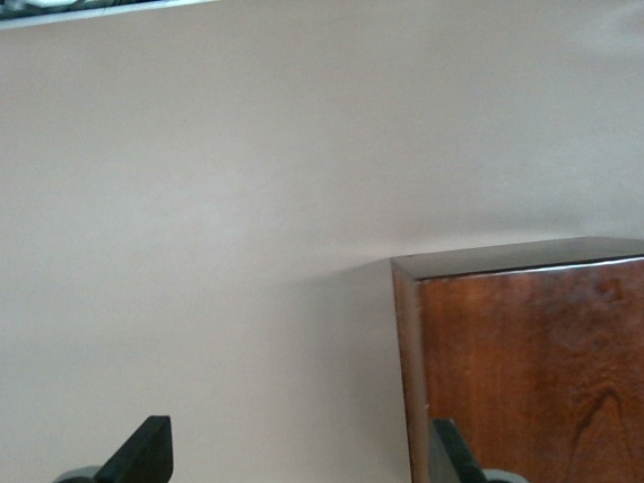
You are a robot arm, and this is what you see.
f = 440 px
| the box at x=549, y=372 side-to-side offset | right by 0.204 m |
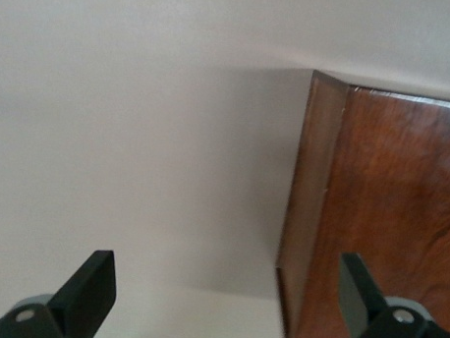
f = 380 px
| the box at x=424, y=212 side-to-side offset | right by 0.199 m |
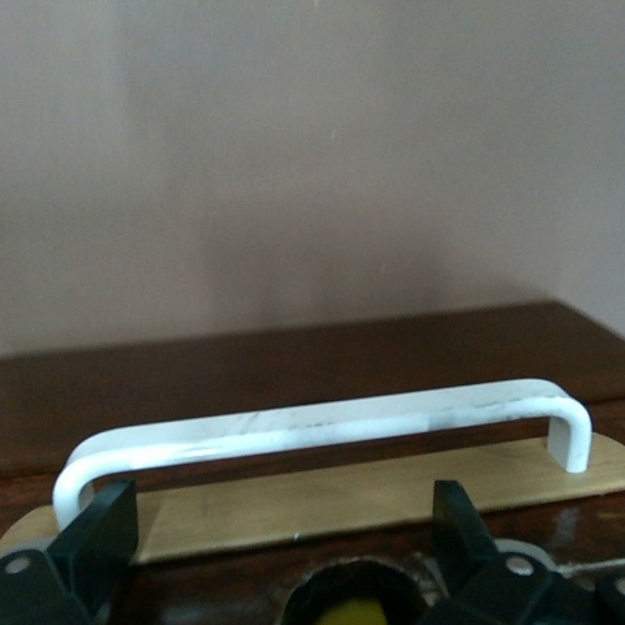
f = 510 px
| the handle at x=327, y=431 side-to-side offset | right by 0.014 m |
